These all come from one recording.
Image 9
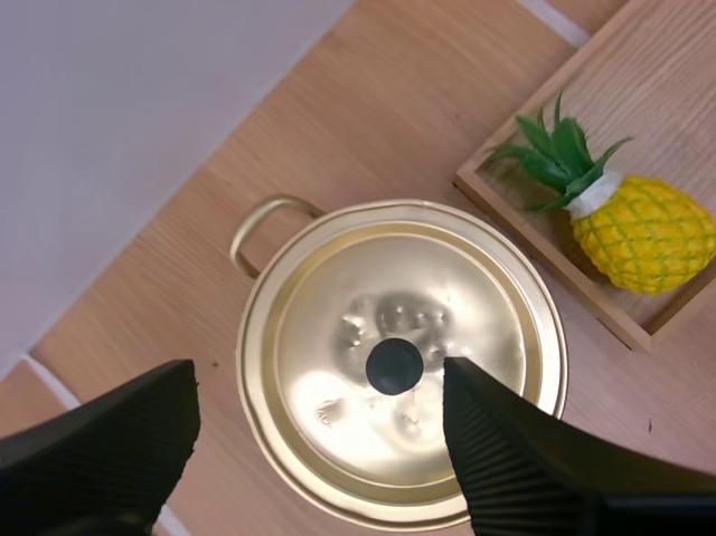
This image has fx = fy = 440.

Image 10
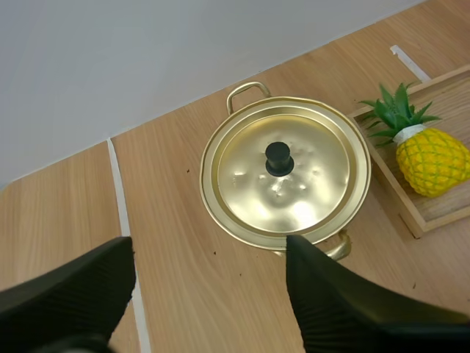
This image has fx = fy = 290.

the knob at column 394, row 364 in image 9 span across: 2.4 centimeters
